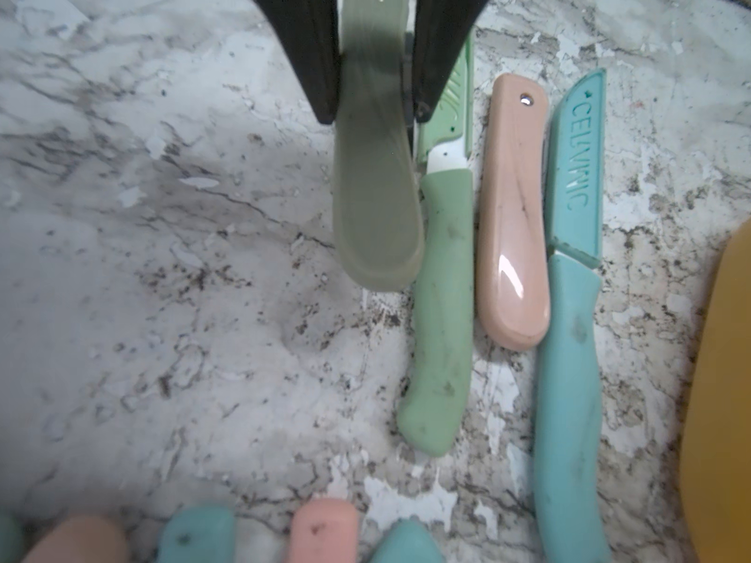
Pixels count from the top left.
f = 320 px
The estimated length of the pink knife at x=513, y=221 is 10 cm.
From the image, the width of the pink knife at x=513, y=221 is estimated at 2 cm.
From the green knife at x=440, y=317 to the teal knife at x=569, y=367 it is 4 cm.
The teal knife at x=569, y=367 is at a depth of 10 cm.
